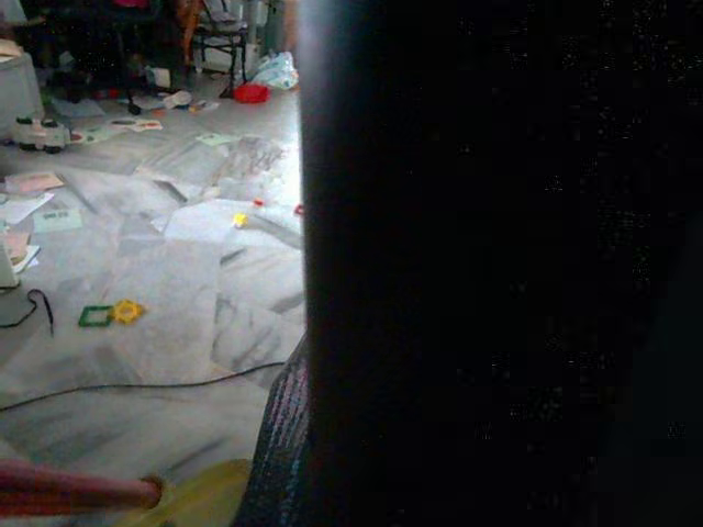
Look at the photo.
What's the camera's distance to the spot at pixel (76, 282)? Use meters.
1.147
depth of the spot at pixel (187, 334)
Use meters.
1.063
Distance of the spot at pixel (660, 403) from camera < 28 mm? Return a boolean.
false
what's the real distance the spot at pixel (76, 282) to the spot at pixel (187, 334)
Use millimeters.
348
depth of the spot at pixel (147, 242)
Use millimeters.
1332
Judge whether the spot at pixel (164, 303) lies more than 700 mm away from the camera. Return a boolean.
true
